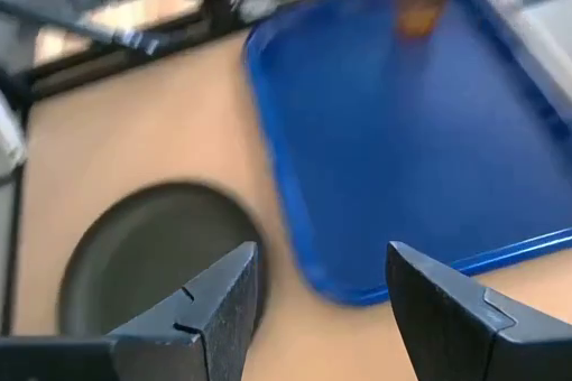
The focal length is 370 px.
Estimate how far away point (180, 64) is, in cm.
59.2
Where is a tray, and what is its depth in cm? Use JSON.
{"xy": [431, 157], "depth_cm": 44.8}
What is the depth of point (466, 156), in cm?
44.0
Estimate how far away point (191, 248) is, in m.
0.444
